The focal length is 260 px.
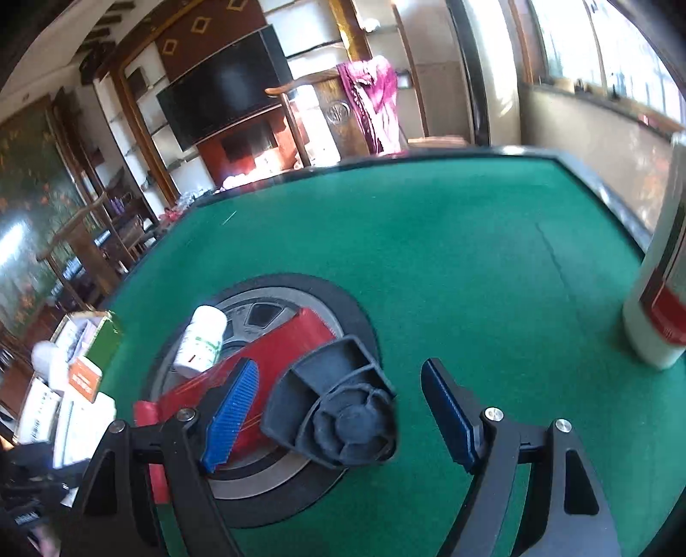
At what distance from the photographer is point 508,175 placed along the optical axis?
29.3cm

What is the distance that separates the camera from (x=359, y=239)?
27.1 cm

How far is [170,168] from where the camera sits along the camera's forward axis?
2.123m

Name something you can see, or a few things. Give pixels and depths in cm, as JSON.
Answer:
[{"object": "black knob", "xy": [343, 411], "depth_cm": 10.9}]

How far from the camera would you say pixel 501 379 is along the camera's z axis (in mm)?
129

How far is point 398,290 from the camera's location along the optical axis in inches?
8.05

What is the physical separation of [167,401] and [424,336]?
0.189 m

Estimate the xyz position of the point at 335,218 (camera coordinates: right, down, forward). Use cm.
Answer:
(-0.6, -8.9, 31.8)

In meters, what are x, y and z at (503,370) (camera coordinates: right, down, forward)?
(0.099, 0.048, 0.132)

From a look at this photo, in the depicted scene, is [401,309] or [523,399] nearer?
[523,399]

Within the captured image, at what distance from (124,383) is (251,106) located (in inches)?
82.48

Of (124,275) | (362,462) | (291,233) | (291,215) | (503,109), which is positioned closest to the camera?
(362,462)

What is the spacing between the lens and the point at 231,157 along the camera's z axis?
2018 millimetres

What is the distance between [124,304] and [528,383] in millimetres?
541

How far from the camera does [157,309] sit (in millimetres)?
296

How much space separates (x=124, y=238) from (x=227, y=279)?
1629 mm

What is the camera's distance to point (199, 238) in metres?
0.427

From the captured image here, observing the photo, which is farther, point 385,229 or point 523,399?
point 385,229
